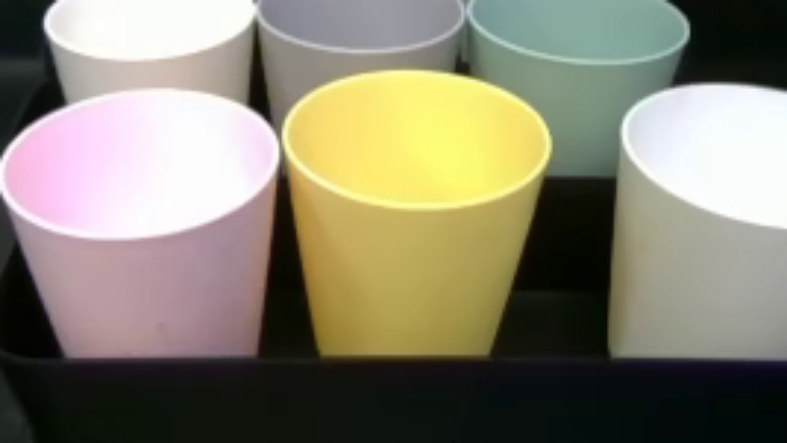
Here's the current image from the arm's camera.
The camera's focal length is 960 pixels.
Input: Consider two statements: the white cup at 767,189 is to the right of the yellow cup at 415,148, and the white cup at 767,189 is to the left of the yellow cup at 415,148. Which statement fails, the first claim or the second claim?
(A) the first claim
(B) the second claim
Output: (B)
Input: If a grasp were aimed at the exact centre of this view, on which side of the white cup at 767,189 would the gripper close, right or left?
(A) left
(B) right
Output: (A)
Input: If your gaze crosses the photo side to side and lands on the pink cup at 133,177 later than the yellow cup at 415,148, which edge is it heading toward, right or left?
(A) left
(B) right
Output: (A)
